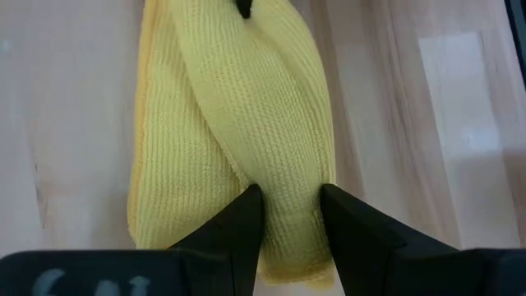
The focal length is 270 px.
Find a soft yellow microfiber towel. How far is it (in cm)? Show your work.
Location: (234, 123)
Edge pixels: (135, 140), (333, 143)
Size in the image = √((333 − 135)² + (143 − 140)²) = 198 px
Actual size ≈ 7.6 cm
Depth = focal length × actual size / size in the image = 270 × 7.6 / 198 = 10.4 cm
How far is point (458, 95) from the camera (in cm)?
12.4
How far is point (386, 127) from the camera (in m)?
0.118
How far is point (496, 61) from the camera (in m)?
0.128
